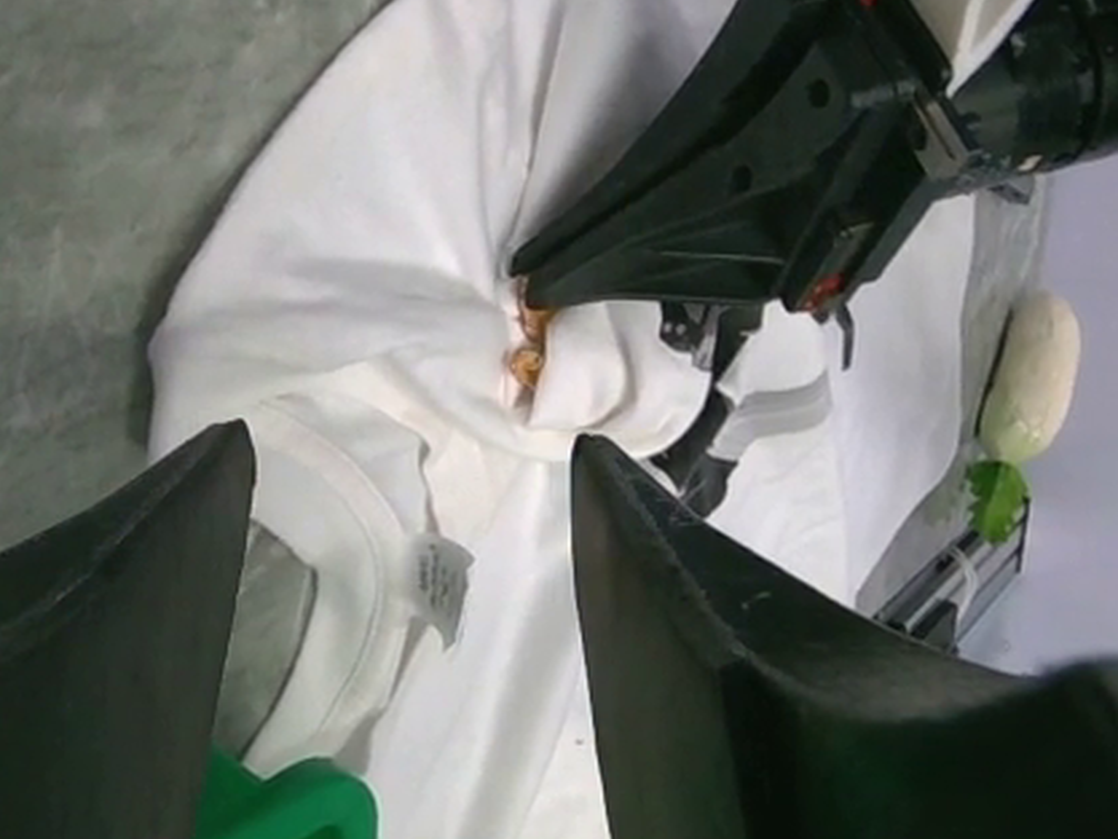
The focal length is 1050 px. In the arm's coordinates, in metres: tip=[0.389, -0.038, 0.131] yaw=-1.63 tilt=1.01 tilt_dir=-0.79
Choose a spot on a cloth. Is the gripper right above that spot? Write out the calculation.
Cloth: pixel (341, 314)
Going straight down, the gripper lands at: (34, 334)
Gap right in the image ≈ 0.082 m
Gap up in the image ≈ -0.005 m
Image right, in the arm's axes = (cos(yaw), sin(yaw)) = (cos(-1.63), sin(-1.63)) = (-0.059, -0.998)
Image up, in the arm's axes = (-sin(yaw), cos(yaw)) = (0.998, -0.059)
Move = gap right · image right + gap up · image up = 0.082 · (-0.059, -0.998) + (-0.005) · (0.998, -0.059) = (-0.010, -0.082) m
New position = tip + move = (0.389, -0.038) + (-0.010, -0.082) = (0.379, -0.120) m
Length of the move = √((-0.010)² + (-0.082)²) = 0.083 m
Lined up (within 0.02 m)? 0.083 ≥ 0.02, so no
